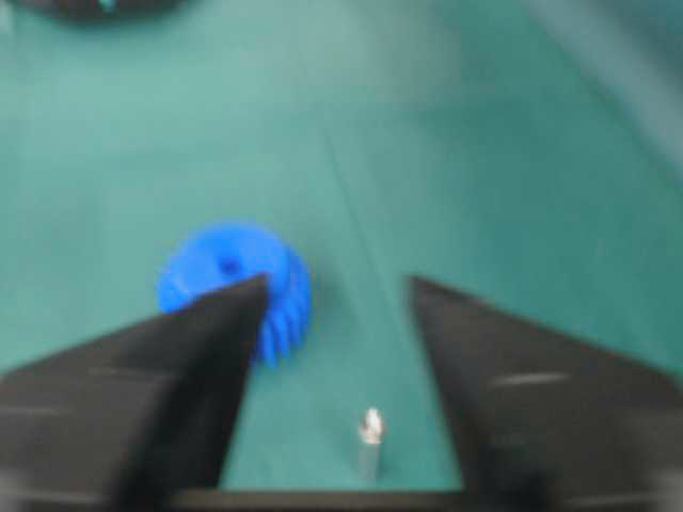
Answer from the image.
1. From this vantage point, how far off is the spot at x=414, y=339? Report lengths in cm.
37.7 centimetres.
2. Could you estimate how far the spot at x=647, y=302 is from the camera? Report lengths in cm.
39.7 centimetres.
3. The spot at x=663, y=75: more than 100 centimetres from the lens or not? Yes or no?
No.
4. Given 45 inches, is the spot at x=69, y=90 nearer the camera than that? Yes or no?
Yes.
